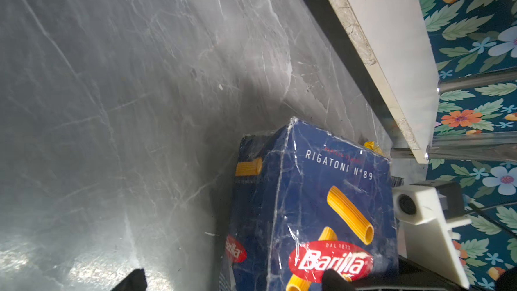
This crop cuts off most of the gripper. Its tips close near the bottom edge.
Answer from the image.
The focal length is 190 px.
How far must the jaws travel forward to reach the level of the dark blue Barilla pasta box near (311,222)? Tell me briefly.

52 millimeters in the pointing direction.

Does the dark blue Barilla pasta box appear on the right-hand side relative to the gripper?

Yes.

